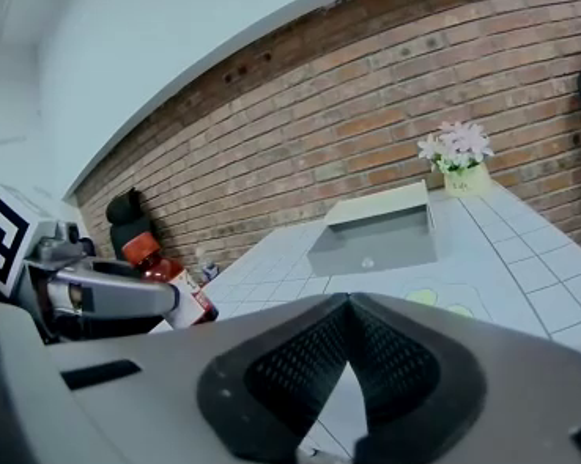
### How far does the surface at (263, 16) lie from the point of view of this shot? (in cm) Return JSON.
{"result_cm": 53.9}

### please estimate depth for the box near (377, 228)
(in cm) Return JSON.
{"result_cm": 52.5}

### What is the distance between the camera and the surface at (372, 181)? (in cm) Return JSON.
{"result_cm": 74.3}

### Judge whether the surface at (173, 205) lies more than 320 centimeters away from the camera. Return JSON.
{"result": false}

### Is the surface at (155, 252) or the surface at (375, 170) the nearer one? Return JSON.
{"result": "surface at (155, 252)"}

